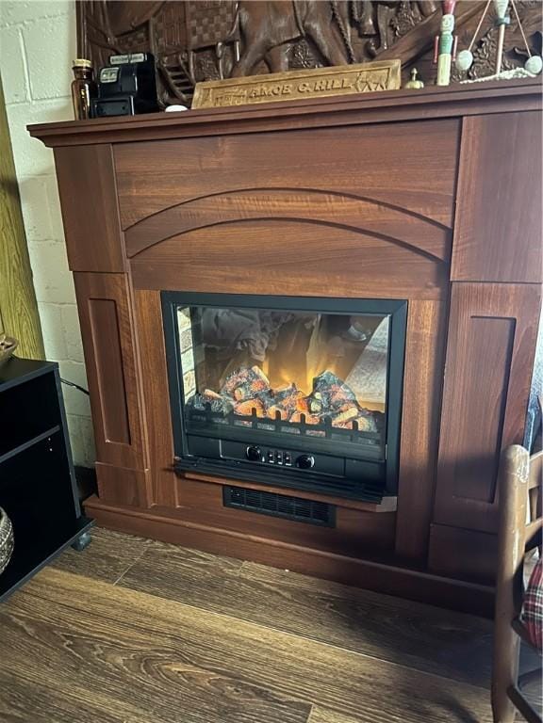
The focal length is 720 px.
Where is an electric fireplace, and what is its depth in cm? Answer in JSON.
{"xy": [287, 390], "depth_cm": 181.9}
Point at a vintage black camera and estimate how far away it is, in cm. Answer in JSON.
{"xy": [126, 87], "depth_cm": 167.4}
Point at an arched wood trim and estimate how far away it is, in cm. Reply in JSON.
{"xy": [298, 211], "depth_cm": 156.8}
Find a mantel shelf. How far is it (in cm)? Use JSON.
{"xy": [300, 115], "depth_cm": 148.1}
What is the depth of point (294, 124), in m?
1.501
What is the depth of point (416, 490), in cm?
165.6
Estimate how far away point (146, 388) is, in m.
1.852
